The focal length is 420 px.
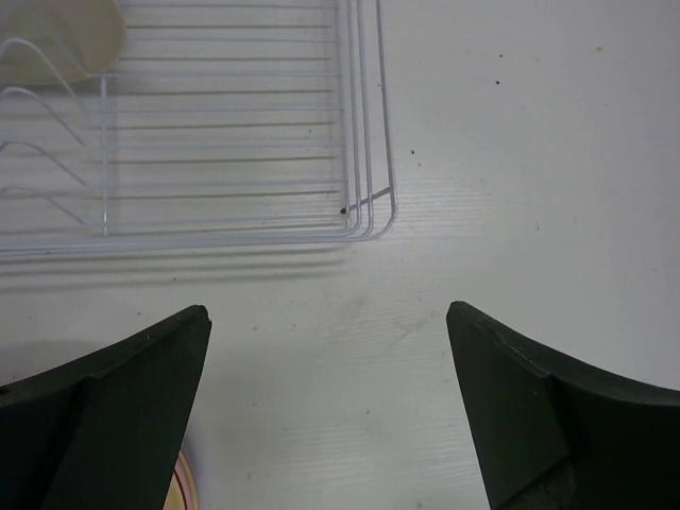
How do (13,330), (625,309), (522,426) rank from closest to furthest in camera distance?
1. (522,426)
2. (13,330)
3. (625,309)

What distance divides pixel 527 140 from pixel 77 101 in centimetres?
39.6

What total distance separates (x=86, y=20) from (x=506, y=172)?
0.38 m

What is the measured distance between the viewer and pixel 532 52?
0.39 meters

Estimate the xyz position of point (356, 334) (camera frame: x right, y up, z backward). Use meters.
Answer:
(0.012, -0.066, -0.363)

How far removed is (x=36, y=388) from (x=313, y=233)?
291 mm

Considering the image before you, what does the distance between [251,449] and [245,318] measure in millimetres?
110

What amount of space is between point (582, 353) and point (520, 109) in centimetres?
23.2

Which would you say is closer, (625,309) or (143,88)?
(143,88)

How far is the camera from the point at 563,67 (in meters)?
0.39

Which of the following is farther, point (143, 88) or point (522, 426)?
point (143, 88)

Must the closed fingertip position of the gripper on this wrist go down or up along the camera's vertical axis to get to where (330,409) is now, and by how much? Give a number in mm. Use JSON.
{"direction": "down", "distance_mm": 110}

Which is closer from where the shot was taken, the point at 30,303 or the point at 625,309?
the point at 30,303

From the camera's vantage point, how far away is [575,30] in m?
0.40

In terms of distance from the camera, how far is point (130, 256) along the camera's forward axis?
0.35 metres

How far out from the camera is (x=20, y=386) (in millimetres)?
80

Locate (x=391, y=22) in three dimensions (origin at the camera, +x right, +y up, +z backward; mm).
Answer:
(45, 214, -378)

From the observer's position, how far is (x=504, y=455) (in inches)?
3.90

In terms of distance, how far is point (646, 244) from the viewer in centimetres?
39.4

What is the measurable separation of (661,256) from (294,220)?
348 mm

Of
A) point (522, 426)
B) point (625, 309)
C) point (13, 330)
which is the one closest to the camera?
point (522, 426)

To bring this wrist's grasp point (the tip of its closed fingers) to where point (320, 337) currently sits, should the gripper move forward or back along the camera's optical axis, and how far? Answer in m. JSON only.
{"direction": "forward", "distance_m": 0.211}

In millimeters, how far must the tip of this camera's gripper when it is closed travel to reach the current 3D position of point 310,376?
225

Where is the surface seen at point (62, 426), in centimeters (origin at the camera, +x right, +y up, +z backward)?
(-4.8, -2.9, -7.2)

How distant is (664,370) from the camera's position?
1.286 ft

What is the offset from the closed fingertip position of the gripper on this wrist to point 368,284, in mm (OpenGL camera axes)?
(28, -3, -217)

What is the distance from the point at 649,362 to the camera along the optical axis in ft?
1.28
